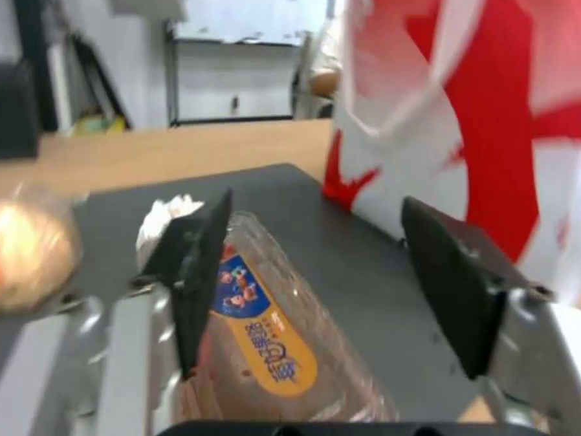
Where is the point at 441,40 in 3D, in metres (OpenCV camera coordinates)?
(0.119, -0.105, 0.245)

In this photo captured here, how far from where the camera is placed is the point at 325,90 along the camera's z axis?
6.532 ft

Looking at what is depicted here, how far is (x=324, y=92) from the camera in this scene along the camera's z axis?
6.585 feet

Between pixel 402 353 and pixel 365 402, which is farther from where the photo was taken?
pixel 402 353

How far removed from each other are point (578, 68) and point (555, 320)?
212 mm

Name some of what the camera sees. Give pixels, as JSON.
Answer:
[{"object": "tray", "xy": [266, 333]}]

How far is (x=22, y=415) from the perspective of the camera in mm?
62

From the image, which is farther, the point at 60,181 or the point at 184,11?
the point at 184,11

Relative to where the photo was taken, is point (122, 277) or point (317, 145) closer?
point (122, 277)

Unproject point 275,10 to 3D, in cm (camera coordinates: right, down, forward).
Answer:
(-14.6, -151.1, 303.0)

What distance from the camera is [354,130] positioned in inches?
14.35

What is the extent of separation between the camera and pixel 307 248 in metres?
0.34

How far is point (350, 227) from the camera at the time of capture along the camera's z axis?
0.39 meters

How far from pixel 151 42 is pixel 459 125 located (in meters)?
2.77

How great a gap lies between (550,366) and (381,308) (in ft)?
0.68

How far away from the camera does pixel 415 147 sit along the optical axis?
0.958 feet

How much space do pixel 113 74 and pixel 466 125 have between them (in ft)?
9.07

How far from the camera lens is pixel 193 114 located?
9.671 feet
